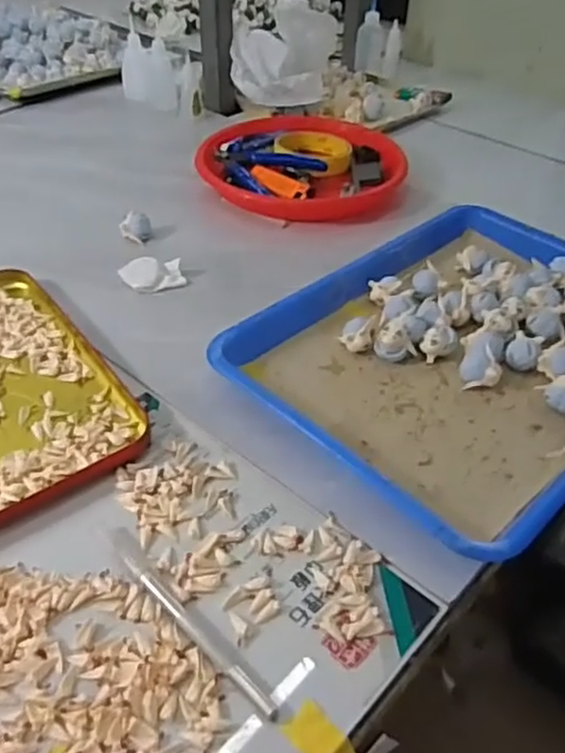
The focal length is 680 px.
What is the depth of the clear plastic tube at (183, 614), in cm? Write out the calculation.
Edge pixels: (110, 531), (277, 719)
Actual size ≈ 13.2 cm
Size in pixels = √((277 - 110)² + (719 - 531)²) = 251 px
Depth = focal length × actual size / size in pixels = 680 × 13.2 / 251 = 35.8 cm
